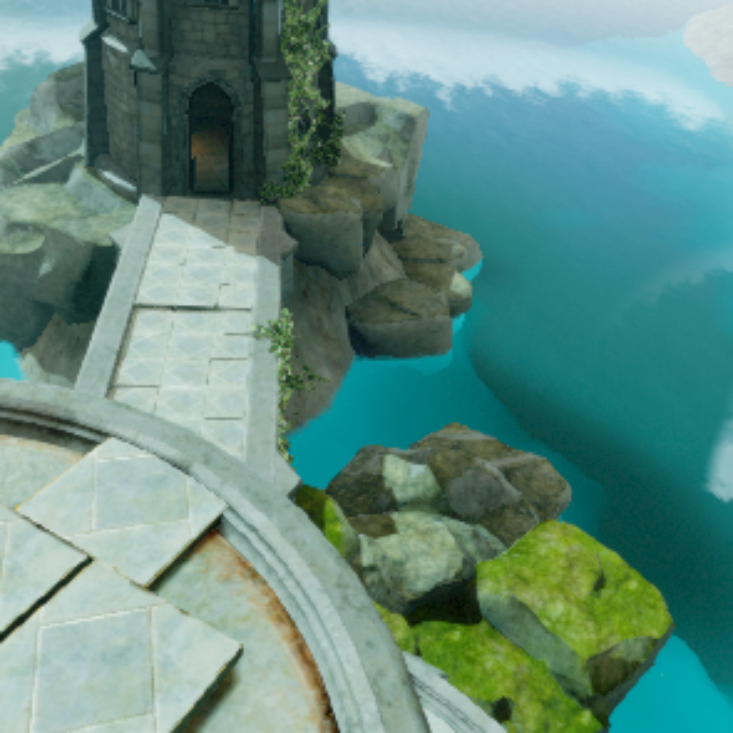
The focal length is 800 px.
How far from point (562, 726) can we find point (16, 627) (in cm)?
1373

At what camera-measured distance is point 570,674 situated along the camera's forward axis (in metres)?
15.7

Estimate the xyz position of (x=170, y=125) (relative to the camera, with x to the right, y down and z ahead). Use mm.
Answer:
(-5754, -7254, 23586)

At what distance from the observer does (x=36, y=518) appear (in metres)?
4.43

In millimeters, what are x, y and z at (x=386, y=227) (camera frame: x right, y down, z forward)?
(896, -5773, 31954)

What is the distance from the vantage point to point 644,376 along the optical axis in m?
40.5

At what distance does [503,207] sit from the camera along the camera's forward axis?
56305mm

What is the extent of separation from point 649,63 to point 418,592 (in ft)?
212

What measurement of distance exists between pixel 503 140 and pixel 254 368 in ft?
175

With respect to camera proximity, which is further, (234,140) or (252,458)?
(234,140)

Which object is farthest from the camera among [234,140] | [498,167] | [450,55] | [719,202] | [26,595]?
[450,55]

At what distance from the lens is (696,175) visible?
52417 millimetres

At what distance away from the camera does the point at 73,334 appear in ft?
81.1

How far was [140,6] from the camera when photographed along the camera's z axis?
2172 cm

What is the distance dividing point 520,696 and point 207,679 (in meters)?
13.1

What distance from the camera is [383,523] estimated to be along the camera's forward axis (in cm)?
1892

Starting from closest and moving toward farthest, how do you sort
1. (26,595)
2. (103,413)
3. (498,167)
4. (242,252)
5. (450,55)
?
(26,595) < (103,413) < (242,252) < (498,167) < (450,55)

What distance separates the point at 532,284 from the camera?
44.6 meters

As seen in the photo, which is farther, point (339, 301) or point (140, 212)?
point (339, 301)

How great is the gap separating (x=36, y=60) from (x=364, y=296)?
2337 inches

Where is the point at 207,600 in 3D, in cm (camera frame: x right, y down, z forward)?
(-77, 114, 417)

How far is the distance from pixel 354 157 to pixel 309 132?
138 inches

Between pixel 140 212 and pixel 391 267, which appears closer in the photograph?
pixel 140 212
